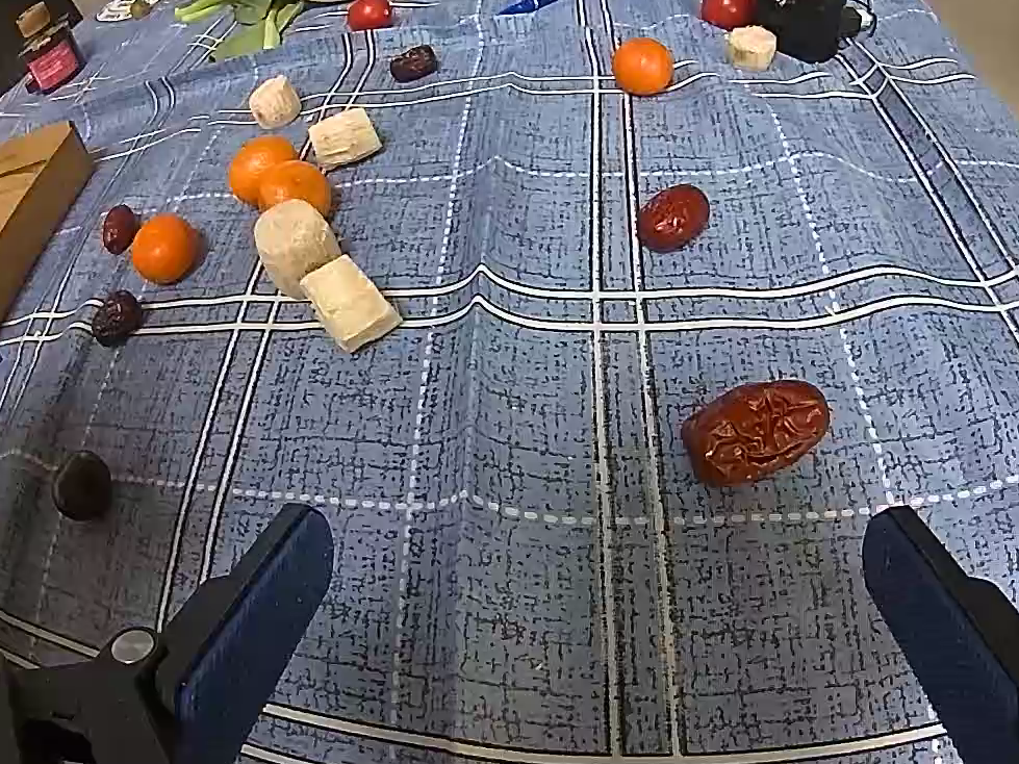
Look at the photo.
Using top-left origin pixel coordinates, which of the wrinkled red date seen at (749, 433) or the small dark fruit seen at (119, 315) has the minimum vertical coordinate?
the small dark fruit

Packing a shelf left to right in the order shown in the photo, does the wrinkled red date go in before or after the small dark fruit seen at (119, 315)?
after

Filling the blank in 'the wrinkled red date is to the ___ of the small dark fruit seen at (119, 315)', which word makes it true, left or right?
right

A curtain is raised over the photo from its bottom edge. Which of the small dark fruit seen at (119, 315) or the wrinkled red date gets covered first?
the wrinkled red date

